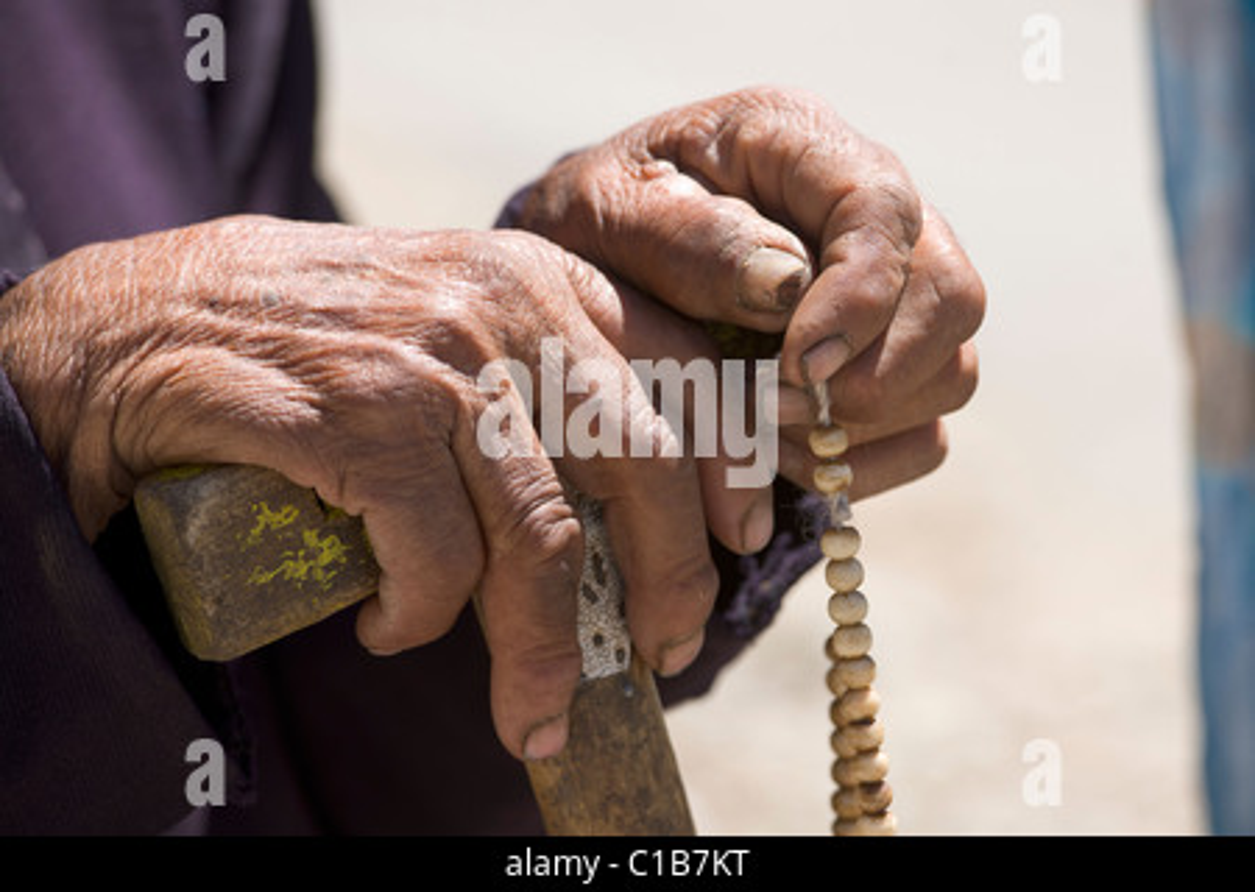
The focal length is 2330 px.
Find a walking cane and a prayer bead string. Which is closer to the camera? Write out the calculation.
Walking cane: at (327, 567), depth ≈ 53.3 cm
Prayer bead string: at (849, 653), depth ≈ 59.0 cm
Comparison: 53.3 < 59.0
Closer: walking cane
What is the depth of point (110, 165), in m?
0.717
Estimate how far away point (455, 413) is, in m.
0.528
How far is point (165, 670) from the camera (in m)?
0.544
